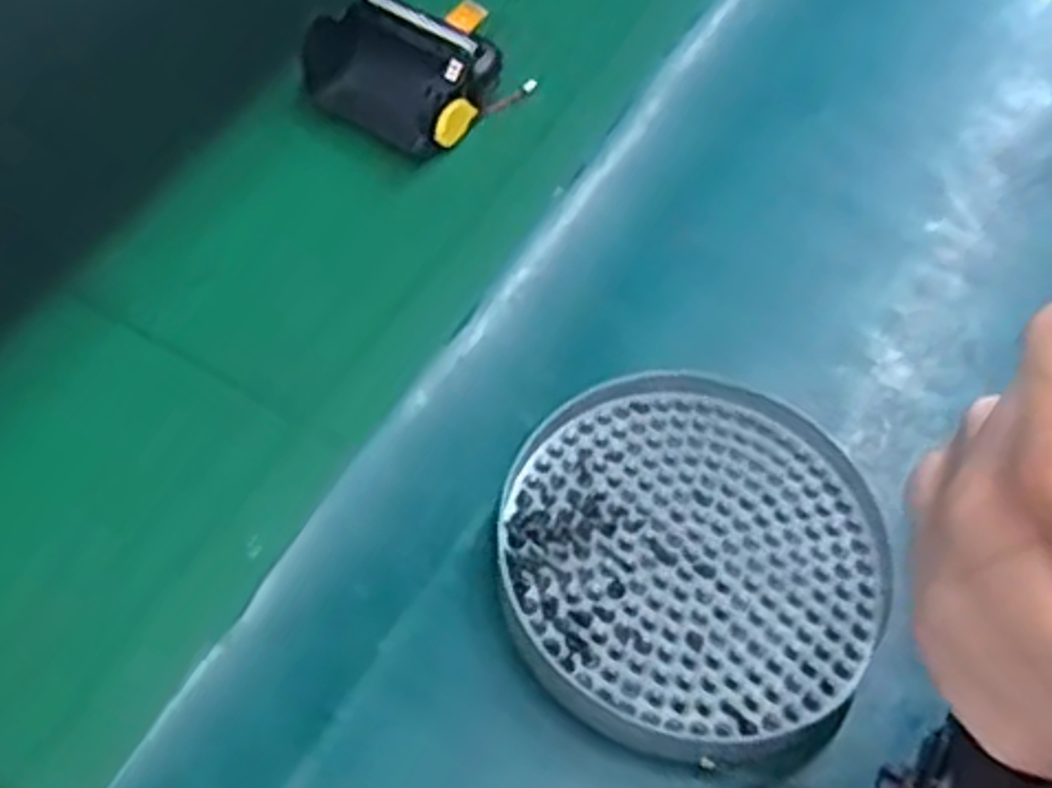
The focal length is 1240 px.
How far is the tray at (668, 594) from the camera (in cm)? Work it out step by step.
Edge pixels: (494, 564), (891, 564)
Actual size ≈ 11.9 cm
Size in pixels = 891 - 494 = 397 px
Distance = focal length × actual size / size in pixels = 1240 × 11.9 / 397 = 37.2 cm
